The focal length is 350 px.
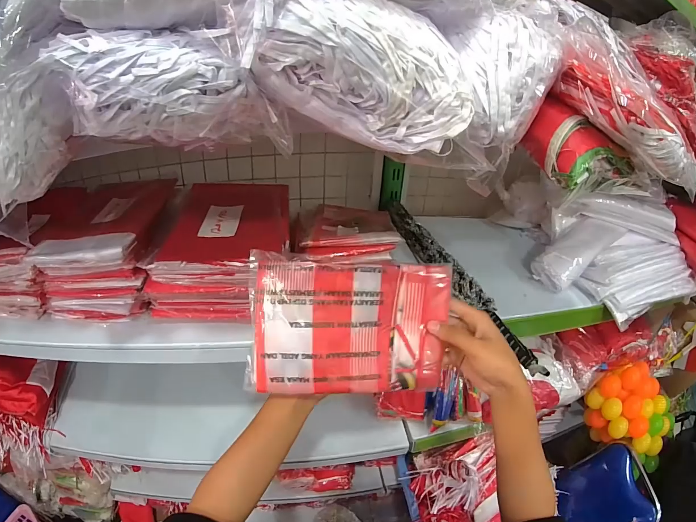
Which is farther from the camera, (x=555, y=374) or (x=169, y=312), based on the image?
(x=555, y=374)

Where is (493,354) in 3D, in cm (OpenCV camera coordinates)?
(15.1, 9.5, 32.8)

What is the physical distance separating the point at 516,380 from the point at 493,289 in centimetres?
26.6

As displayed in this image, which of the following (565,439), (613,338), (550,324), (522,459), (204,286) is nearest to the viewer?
(522,459)

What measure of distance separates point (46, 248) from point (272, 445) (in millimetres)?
417

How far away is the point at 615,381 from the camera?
25.82 inches

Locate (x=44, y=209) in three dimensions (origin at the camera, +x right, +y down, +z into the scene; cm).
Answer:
(-61.2, -10.9, 49.9)

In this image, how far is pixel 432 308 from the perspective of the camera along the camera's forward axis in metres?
0.37

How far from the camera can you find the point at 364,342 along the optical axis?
14.02 inches

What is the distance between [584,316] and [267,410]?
57.5 cm

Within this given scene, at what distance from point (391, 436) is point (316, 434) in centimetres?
16.2

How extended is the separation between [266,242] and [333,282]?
6.14 inches

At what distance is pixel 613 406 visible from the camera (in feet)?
2.10

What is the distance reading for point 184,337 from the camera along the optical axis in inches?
16.96

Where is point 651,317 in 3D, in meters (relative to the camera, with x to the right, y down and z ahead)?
(0.943, 0.168, 0.765)

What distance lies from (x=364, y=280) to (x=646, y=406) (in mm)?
846

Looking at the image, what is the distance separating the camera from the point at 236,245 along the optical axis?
449mm

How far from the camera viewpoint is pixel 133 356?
412 mm

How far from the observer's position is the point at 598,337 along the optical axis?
0.75 metres

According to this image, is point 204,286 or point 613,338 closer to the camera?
point 204,286

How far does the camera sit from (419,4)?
6.99 inches

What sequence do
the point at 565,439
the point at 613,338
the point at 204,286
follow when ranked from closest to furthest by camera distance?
the point at 204,286 < the point at 613,338 < the point at 565,439
